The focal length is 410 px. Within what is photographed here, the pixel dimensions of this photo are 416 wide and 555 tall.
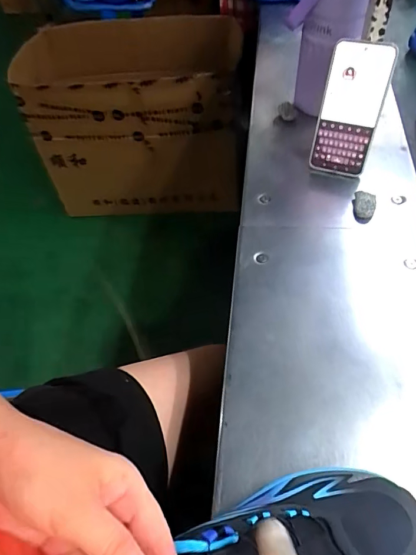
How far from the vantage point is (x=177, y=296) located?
5.423 ft

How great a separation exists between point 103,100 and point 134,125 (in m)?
0.111

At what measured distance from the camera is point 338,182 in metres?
0.577

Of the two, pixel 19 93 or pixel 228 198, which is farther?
pixel 228 198

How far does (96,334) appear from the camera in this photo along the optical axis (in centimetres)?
140.9

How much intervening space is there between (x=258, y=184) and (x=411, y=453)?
0.375 meters

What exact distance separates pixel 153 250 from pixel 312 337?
121.4cm

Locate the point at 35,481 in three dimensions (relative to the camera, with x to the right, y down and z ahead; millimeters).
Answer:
(-86, 102, 204)

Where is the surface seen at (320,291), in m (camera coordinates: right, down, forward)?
(0.129, 0.016, 0.467)

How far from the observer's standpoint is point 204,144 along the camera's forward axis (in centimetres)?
131.7

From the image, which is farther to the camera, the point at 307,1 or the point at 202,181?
the point at 202,181

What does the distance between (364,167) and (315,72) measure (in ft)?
0.572

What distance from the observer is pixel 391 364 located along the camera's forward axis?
16.27 inches

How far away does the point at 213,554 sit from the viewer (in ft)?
0.798

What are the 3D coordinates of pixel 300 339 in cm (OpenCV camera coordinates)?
(9.9, 6.6, 43.6)

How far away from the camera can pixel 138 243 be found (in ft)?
5.286

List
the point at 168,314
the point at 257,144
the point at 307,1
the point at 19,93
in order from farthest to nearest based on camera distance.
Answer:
the point at 168,314
the point at 19,93
the point at 257,144
the point at 307,1

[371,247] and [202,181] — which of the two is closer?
[371,247]

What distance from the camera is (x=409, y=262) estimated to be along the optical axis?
483mm

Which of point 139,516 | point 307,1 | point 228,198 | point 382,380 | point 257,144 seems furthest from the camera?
point 228,198

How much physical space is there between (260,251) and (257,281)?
4.2 cm

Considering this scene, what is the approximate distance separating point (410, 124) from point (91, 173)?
1.064 meters

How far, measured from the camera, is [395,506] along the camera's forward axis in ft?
0.966
